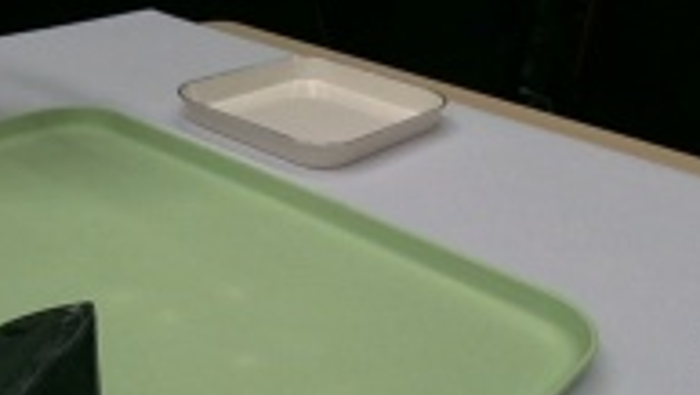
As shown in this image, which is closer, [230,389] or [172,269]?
[230,389]

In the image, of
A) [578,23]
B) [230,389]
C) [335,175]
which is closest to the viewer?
[230,389]

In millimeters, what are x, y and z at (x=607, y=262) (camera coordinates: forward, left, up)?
(414, -134, -35)

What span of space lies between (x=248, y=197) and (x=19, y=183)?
0.423 feet

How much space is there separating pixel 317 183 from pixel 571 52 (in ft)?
5.347

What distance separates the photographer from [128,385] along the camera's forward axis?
0.288m

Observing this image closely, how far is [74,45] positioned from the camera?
70.5 centimetres

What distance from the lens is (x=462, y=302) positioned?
358 mm

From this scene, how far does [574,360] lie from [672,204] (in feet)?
0.671

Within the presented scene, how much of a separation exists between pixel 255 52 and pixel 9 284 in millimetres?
419

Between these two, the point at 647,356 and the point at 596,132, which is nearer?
the point at 647,356

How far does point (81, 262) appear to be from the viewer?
1.200ft

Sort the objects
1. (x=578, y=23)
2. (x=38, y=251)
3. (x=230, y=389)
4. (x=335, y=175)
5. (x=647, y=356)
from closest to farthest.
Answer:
1. (x=230, y=389)
2. (x=647, y=356)
3. (x=38, y=251)
4. (x=335, y=175)
5. (x=578, y=23)

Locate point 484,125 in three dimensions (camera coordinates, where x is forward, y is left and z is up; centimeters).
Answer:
(59.4, -9.8, 5.2)

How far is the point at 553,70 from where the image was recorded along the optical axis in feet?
6.424

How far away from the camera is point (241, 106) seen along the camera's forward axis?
1.931ft

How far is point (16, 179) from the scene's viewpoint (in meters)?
0.441

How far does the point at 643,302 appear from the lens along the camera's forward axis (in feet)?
1.245

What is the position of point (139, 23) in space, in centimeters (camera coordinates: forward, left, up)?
(79.0, 20.7, 16.9)

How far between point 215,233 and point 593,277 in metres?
0.192

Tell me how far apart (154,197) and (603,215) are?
257 mm

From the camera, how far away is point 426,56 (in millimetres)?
2072

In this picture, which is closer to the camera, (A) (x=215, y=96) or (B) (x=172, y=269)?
(B) (x=172, y=269)
